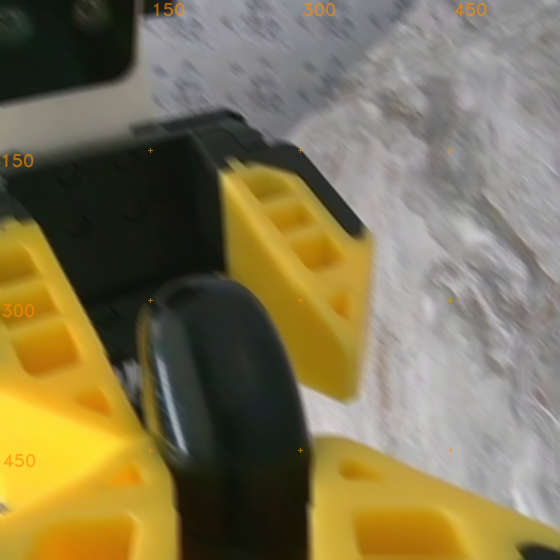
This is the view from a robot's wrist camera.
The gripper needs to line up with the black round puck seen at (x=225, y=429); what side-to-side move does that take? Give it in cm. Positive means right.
-0.2

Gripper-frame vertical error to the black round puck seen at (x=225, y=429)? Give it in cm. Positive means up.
1.7

